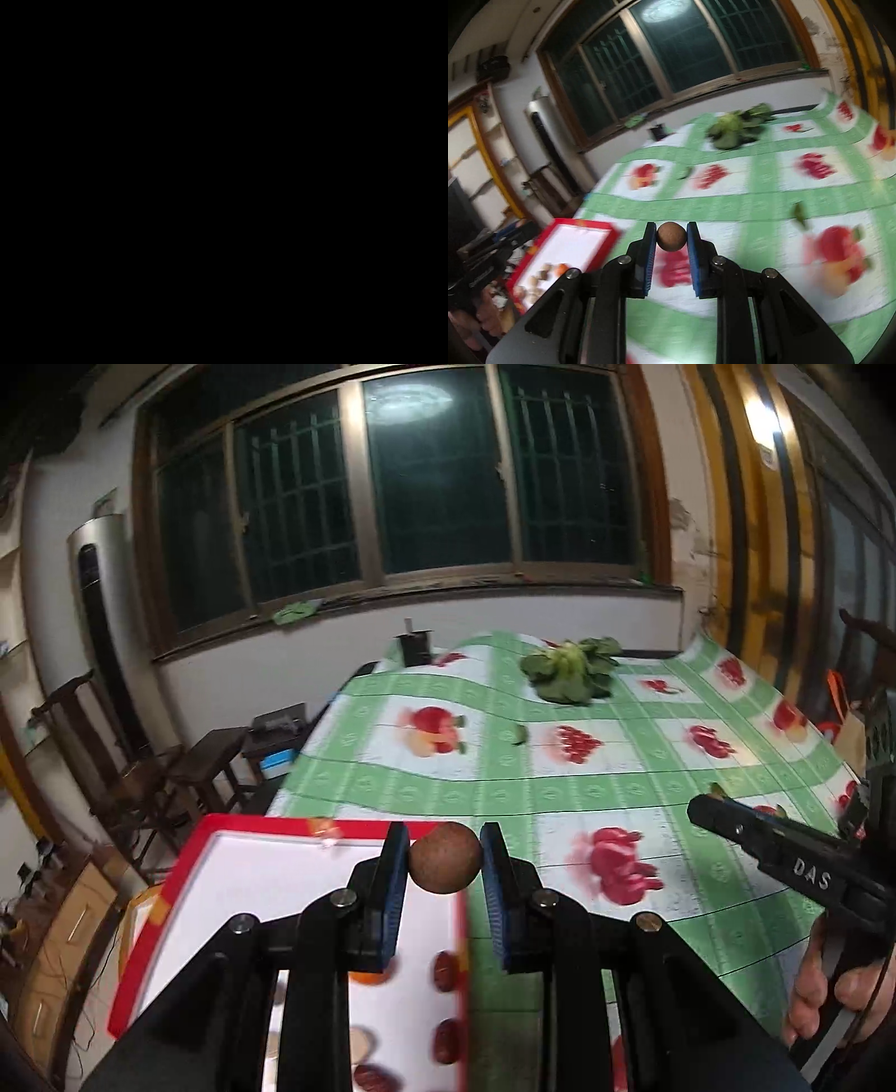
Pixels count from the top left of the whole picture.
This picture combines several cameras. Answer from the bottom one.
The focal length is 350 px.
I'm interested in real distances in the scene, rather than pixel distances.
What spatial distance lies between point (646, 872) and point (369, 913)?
262 mm

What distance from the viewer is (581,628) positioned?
4.321 feet

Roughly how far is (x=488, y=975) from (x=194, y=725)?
203.9 centimetres

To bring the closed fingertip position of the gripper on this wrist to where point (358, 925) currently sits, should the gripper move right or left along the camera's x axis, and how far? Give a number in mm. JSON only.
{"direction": "left", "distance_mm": 20}

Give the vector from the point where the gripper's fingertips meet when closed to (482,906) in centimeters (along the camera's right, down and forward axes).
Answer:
(2.9, 9.1, 11.3)

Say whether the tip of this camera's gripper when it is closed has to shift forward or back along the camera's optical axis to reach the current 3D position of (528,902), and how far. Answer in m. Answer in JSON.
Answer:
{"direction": "back", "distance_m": 0.054}

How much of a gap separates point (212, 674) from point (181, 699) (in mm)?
316

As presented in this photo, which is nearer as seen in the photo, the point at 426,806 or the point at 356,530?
the point at 426,806

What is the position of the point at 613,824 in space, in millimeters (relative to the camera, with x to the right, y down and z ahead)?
(161, 78, 297)

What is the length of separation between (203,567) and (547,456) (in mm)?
1783

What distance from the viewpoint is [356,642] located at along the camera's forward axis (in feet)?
4.545

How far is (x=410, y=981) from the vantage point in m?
0.190

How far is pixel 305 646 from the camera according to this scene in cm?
139.3

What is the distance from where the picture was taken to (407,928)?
0.747 feet

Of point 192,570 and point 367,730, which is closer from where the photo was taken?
point 367,730

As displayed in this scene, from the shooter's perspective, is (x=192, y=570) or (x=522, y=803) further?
(x=192, y=570)

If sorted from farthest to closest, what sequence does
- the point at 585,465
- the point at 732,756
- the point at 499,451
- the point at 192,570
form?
the point at 192,570 → the point at 585,465 → the point at 499,451 → the point at 732,756

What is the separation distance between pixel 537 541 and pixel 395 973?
1.630m

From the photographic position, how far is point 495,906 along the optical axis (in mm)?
83

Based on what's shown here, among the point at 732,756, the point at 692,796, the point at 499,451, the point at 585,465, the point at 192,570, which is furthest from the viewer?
the point at 192,570

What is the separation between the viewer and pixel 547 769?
15.11 inches

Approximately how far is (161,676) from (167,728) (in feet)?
1.108

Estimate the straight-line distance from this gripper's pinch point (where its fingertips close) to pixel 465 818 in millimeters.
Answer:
210

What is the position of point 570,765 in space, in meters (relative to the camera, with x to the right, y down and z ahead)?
(0.148, 0.026, 0.385)

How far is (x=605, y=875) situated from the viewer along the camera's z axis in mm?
249

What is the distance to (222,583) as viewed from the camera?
135.7 centimetres

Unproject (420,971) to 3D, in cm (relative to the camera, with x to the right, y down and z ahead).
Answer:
(-1.7, 15.4, 19.6)
